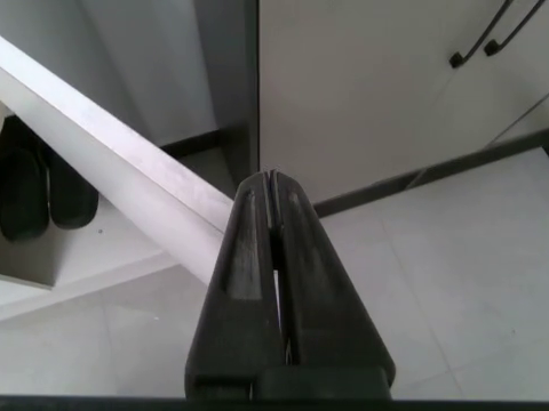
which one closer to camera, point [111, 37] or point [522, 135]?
point [111, 37]
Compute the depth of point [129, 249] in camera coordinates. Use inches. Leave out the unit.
33.0
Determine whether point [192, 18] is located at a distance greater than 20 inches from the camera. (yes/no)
Yes
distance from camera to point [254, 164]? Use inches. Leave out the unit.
22.3
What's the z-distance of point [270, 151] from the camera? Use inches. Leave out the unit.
21.6
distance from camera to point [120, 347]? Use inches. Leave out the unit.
36.6
